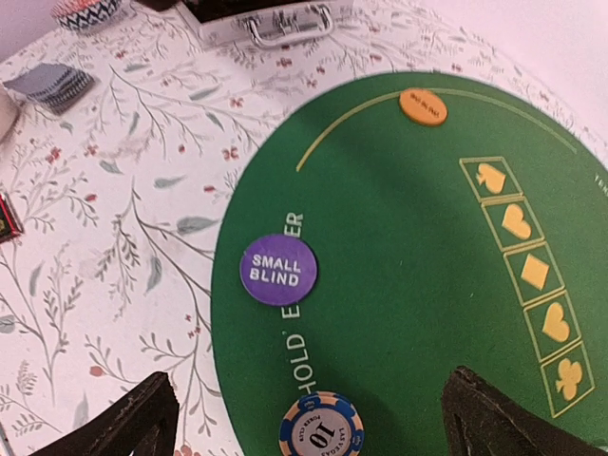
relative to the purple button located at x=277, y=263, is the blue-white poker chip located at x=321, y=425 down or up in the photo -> down
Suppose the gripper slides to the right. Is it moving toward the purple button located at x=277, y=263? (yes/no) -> no
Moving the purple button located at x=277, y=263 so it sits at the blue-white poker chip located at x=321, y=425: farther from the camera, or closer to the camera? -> closer
